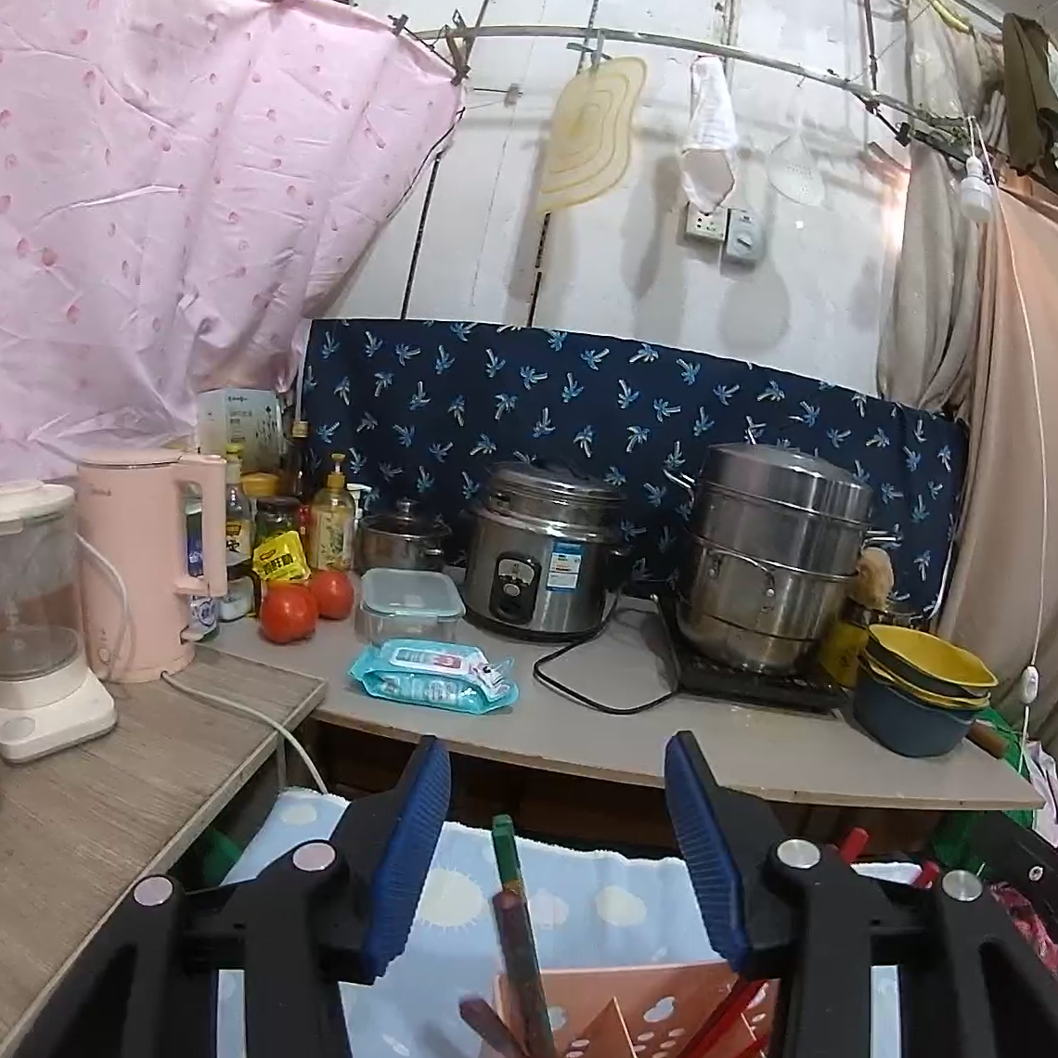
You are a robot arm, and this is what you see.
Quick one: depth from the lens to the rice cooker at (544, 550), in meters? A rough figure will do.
Around 0.85 m.
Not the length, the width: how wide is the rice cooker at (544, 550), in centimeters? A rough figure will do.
I'd put it at 24 cm.
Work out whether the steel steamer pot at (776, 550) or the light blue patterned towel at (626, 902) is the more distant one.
The steel steamer pot is deeper.
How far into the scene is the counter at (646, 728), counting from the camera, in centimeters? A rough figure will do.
About 70 cm.
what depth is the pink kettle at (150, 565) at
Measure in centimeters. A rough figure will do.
About 49 cm.
